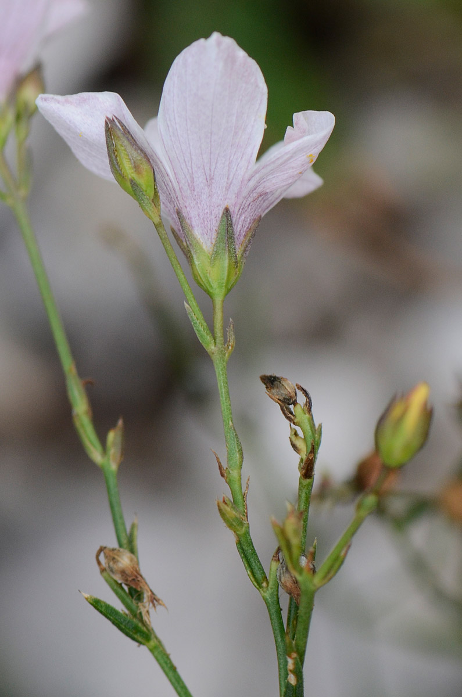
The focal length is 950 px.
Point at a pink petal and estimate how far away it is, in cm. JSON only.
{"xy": [211, 128], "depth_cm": 6.7}
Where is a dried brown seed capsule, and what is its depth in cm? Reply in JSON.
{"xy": [128, 575], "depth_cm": 7.1}
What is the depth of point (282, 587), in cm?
6.8
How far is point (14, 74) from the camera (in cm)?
8.3
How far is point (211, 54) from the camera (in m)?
0.06
